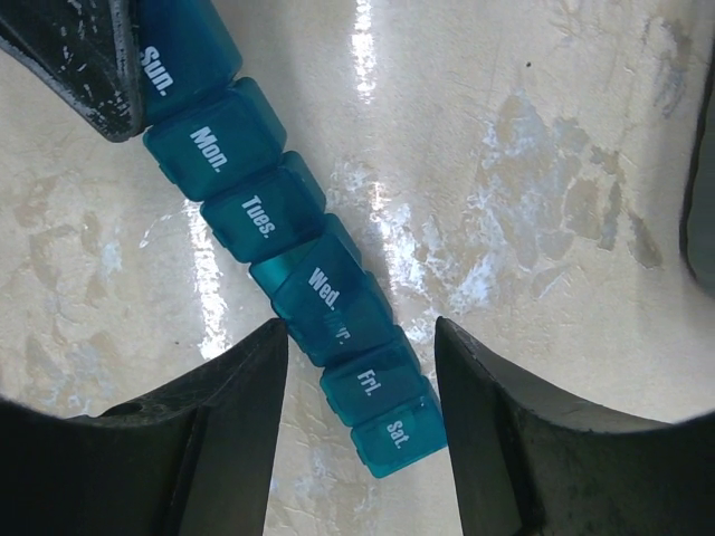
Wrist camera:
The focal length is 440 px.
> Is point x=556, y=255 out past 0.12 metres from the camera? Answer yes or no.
Yes
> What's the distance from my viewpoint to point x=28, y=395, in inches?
It's roughly 7.9 inches from the lens.
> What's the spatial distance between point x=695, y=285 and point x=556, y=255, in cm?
approx 8.0 centimetres
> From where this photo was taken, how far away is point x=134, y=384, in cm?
Looks like 20.6 centimetres.
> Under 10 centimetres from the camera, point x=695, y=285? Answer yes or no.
No
